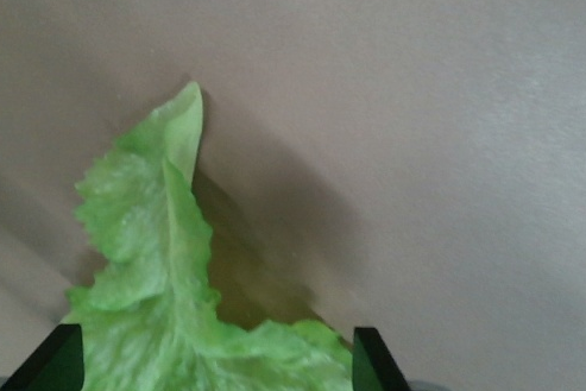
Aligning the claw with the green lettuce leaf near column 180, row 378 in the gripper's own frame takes 1.8 cm left and 2.6 cm down.
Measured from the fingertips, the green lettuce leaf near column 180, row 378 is 3.6 cm away.
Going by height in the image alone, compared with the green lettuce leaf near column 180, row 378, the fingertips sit higher.
